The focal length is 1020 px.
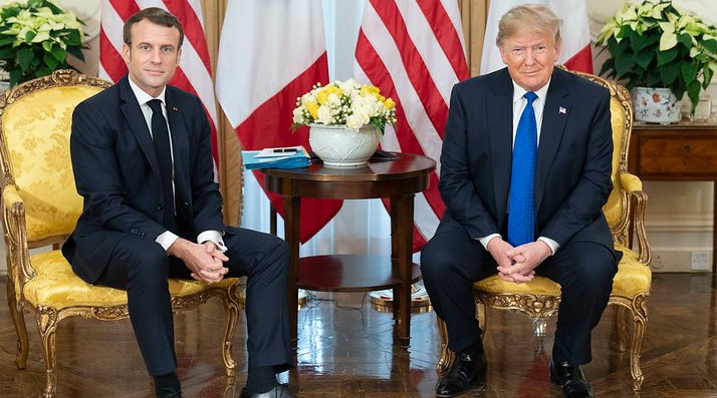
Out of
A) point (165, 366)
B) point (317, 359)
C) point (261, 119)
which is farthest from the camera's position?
point (261, 119)

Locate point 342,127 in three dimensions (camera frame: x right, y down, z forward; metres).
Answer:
(-0.06, -0.28, 4.06)

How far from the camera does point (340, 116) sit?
160 inches

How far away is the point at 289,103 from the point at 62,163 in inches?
52.4

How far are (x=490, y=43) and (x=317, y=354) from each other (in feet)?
5.70

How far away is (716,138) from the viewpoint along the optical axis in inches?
203

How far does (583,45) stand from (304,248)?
181 centimetres

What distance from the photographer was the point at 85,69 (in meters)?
5.39

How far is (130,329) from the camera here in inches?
178

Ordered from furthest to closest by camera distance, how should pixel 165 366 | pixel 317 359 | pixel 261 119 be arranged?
pixel 261 119
pixel 317 359
pixel 165 366

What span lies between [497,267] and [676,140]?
1942 millimetres

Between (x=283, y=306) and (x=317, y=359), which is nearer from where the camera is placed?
(x=283, y=306)

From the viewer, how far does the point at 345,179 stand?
3.95 meters

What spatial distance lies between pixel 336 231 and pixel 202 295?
1948 millimetres

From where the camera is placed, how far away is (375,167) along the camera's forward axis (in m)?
4.13

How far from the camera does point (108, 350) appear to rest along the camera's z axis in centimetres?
422

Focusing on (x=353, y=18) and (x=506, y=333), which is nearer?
(x=506, y=333)

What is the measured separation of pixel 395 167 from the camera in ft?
13.6

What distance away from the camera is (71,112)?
3.97 m

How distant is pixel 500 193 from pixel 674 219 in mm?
2346

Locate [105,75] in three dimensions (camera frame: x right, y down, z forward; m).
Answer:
(-1.19, -0.58, 4.82)

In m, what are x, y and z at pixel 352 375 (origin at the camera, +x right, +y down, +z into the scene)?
(-0.02, 0.67, 3.90)

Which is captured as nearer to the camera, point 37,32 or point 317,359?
point 317,359
